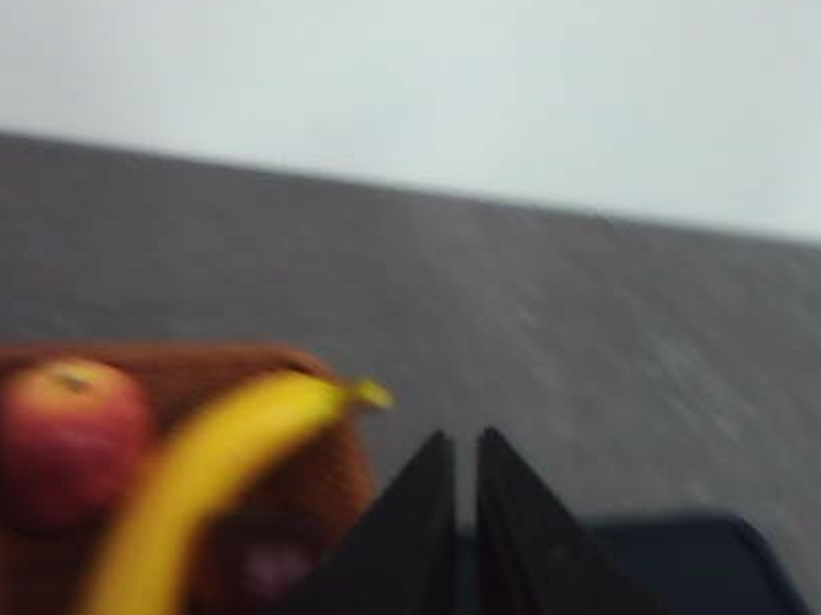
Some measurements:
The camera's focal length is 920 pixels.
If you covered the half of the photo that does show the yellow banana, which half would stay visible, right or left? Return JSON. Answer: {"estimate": "right"}
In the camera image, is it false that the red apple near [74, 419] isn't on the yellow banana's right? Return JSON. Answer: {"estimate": "no"}
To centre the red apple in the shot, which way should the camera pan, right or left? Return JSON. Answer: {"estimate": "left"}
